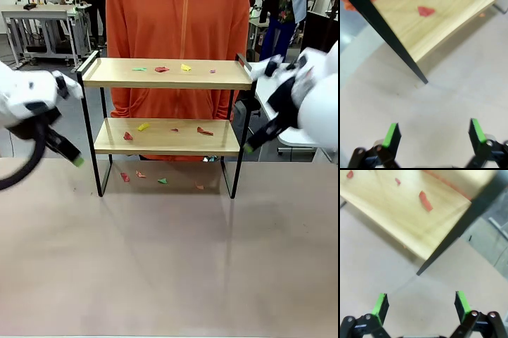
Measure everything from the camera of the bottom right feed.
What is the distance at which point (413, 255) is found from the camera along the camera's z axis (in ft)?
1.321

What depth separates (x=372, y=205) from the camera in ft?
0.810

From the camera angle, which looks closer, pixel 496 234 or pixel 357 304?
pixel 357 304

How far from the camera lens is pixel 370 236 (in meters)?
0.393

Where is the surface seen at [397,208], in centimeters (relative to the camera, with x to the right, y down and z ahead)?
(-5.5, -9.8, 25.5)

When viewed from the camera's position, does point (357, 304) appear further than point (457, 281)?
No

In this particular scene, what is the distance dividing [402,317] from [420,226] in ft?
0.900

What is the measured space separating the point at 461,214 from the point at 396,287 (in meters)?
0.276

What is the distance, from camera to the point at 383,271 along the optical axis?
37.3 cm

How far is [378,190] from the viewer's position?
0.849 feet

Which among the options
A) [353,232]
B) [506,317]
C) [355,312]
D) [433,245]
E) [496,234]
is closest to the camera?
[433,245]

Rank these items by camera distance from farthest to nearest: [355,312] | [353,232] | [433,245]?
[353,232] → [355,312] → [433,245]

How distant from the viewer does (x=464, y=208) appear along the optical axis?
0.939ft

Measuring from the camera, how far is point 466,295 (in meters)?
0.399

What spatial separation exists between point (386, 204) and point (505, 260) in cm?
177.4

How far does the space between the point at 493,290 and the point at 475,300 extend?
93 millimetres

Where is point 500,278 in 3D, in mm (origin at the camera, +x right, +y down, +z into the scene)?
(314, 95, 441)

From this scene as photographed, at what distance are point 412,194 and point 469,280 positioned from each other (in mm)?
326

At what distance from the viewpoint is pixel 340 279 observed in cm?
34.0

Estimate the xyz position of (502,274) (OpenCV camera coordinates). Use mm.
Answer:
(1062, 263, 1449)

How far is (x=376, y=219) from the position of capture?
0.241m

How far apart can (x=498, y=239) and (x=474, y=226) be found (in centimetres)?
43.9

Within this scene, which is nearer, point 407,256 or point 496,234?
point 407,256
